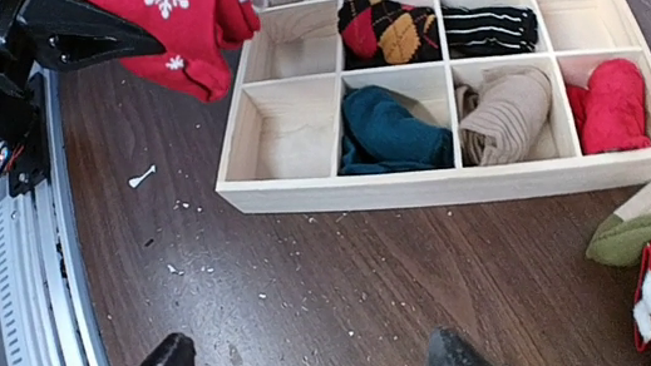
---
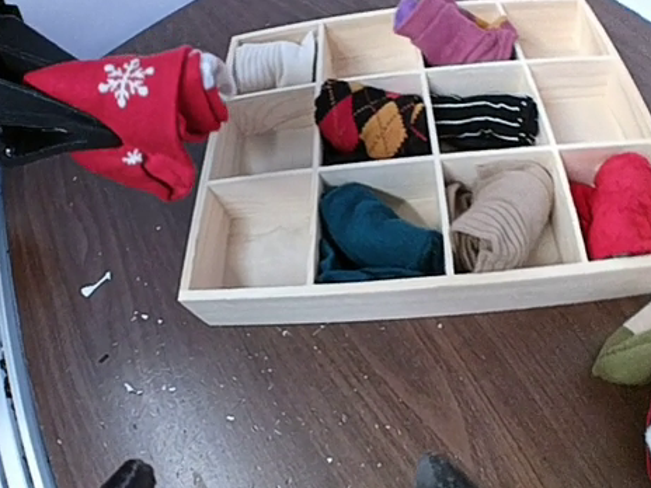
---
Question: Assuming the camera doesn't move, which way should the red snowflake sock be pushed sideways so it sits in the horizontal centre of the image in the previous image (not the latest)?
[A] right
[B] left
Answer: A

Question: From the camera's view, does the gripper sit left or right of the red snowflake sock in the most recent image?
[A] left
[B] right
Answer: B

